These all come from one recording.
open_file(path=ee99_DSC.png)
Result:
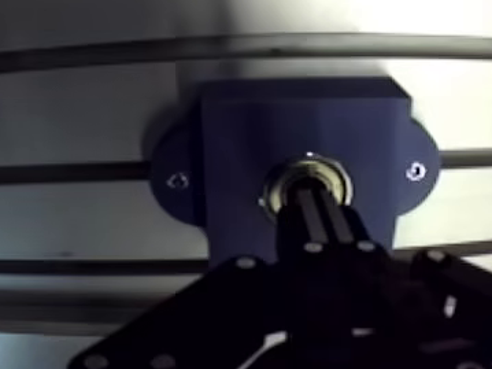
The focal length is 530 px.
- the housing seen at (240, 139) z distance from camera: 0.182 meters
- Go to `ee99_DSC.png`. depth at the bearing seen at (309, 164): 0.183 meters
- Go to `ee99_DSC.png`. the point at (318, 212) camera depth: 0.159 meters
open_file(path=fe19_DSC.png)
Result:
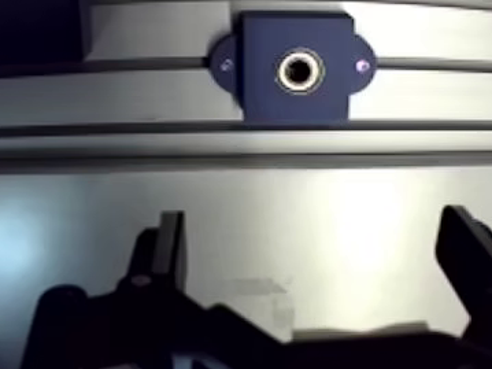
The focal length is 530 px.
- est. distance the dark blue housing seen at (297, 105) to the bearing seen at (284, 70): 0.027 meters
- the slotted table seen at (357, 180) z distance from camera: 0.411 meters
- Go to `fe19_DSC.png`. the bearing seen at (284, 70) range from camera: 0.347 meters
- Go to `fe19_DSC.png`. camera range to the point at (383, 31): 0.360 meters
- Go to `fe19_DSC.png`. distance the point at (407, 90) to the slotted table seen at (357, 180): 0.081 meters
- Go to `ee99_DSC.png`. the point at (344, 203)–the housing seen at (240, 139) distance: 0.043 meters
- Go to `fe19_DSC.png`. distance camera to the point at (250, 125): 0.397 meters
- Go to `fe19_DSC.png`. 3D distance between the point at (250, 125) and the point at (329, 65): 0.082 meters
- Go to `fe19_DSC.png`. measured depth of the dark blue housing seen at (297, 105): 0.359 meters
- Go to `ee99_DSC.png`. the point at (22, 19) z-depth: 0.180 meters
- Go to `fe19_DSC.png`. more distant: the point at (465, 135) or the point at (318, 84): the point at (465, 135)
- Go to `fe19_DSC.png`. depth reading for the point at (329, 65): 0.346 meters
